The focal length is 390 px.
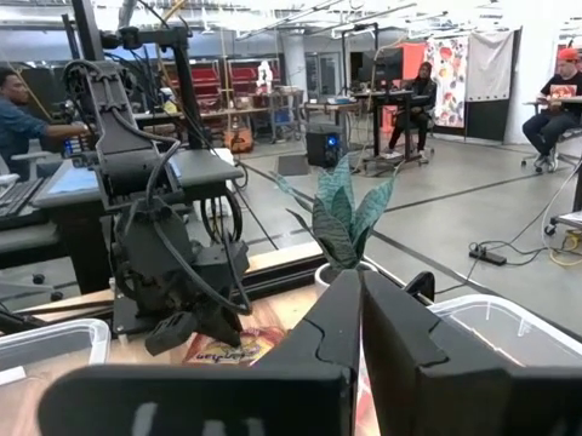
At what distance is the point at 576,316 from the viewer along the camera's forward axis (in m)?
1.969

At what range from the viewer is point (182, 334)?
1.470 ft

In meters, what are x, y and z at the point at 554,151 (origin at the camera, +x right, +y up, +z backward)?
(3.166, 0.797, -4.451)

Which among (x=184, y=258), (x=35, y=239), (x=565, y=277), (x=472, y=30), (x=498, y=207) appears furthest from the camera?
(x=472, y=30)

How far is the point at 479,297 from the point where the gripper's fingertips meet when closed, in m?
0.313

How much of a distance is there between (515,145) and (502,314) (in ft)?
21.208

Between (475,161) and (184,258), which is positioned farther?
(475,161)

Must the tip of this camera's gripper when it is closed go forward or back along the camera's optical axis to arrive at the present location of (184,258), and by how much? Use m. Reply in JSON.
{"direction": "forward", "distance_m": 0.316}

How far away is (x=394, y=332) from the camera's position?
0.069 m

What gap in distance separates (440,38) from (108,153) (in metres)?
6.399

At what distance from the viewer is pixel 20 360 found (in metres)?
0.385

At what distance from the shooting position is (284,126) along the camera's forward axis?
19.182ft

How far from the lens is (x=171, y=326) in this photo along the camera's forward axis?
44.9 centimetres

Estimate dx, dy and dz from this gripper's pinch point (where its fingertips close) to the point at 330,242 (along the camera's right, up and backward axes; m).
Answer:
(0.037, -0.016, -0.454)

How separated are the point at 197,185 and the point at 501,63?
19.509ft

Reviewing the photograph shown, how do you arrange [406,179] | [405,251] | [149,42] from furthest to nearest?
[406,179] → [405,251] → [149,42]

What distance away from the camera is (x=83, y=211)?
0.913 meters

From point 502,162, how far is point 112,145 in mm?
5593

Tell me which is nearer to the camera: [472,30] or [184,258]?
[184,258]

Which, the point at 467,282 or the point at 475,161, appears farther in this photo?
the point at 475,161

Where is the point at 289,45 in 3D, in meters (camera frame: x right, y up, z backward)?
(-0.016, 2.450, -5.602)

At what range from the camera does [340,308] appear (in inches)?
3.11

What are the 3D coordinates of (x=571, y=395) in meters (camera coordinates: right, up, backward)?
(0.025, -0.016, -0.032)

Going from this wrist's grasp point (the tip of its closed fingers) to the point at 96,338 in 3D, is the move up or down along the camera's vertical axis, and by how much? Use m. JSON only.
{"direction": "down", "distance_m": 0.090}

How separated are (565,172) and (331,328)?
545.7 cm

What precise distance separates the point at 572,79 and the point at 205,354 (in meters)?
4.882

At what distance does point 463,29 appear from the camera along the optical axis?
18.568ft
